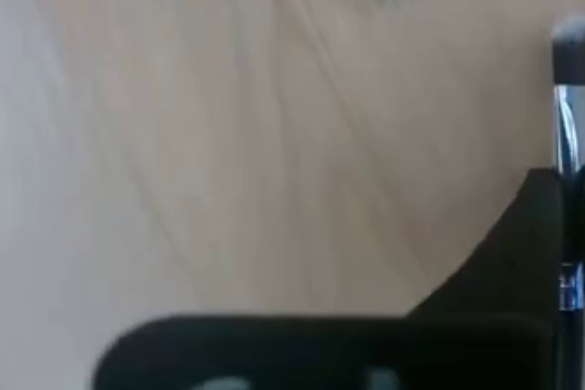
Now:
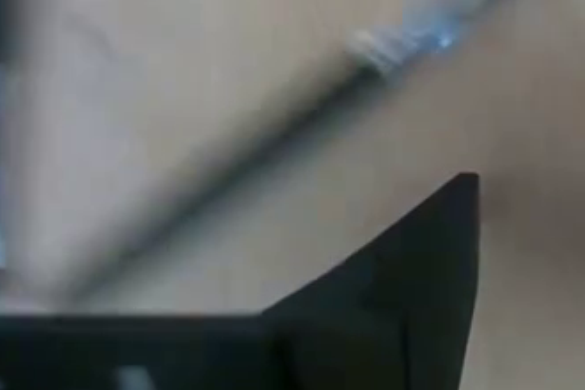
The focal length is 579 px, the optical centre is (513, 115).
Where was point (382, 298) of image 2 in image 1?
on the gripper
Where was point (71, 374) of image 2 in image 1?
on the gripper
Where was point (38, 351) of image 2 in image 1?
on the gripper
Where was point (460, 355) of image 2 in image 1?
on the gripper
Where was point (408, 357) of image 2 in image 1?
on the gripper
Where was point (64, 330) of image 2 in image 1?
on the gripper
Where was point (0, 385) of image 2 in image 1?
on the gripper
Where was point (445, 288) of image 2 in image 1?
on the gripper
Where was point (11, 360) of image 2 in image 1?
on the gripper
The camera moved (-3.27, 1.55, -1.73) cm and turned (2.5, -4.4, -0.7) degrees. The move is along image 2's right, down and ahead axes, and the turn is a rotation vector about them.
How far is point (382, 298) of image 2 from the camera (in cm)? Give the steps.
Match in image 1: it moves with the camera, so can't triangulate
Estimated depth ≈ 6.3 cm
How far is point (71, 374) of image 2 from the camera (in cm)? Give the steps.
Match in image 1: it moves with the camera, so can't triangulate
Estimated depth ≈ 3.5 cm
